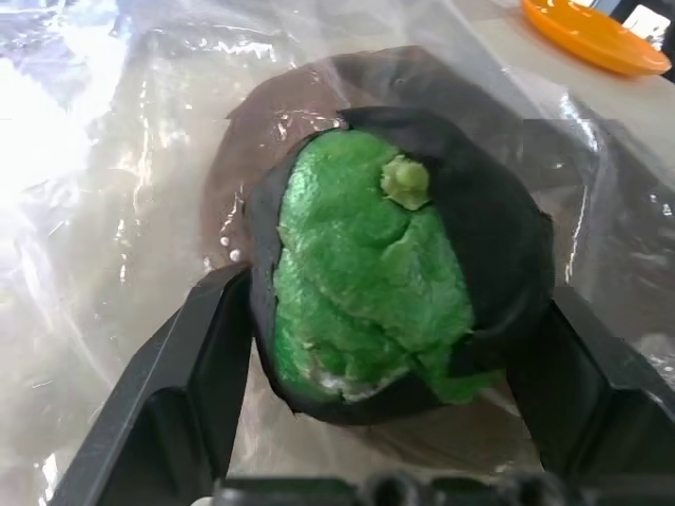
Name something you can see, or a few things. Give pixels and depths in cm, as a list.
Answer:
- ball (396, 274): 6.4 cm

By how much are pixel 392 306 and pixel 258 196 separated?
0.104 feet

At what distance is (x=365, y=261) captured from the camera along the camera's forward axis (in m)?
0.064

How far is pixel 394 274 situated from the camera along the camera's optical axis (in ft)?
0.210

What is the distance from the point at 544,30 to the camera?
0.448 m

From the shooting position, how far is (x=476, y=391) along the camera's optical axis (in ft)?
0.227

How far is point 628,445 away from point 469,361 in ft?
0.086

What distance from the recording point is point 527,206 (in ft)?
0.226

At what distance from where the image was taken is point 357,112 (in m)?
0.074

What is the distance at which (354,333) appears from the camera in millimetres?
65

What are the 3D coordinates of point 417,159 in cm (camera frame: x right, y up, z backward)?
(1.2, 1.5, -6.6)

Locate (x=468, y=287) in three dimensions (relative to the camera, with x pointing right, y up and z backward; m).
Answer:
(0.020, -0.005, -0.064)

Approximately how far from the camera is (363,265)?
0.064m
